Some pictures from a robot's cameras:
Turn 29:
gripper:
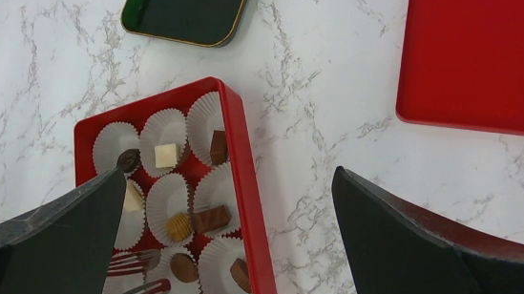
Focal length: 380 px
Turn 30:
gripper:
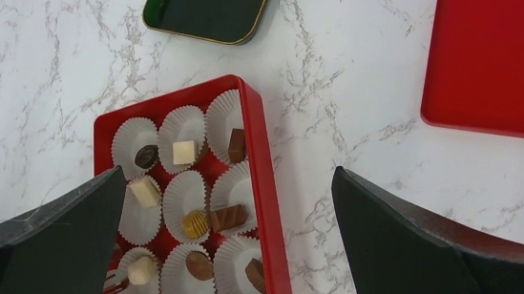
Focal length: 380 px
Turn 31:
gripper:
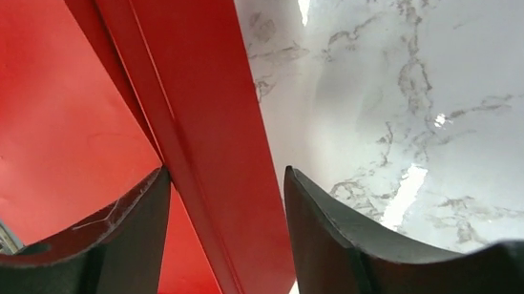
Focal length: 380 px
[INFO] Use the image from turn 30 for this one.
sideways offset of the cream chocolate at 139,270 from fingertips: left: 10.1cm
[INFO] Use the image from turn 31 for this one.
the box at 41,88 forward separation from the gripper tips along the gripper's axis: 2.3cm
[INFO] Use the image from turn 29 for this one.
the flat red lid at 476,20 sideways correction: right: 24.6cm
